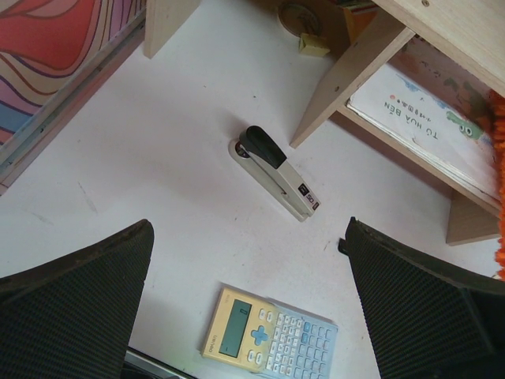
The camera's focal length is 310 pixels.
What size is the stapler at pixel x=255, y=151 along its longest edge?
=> about 141 millimeters
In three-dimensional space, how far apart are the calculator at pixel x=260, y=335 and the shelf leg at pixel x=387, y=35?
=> about 356 millimeters
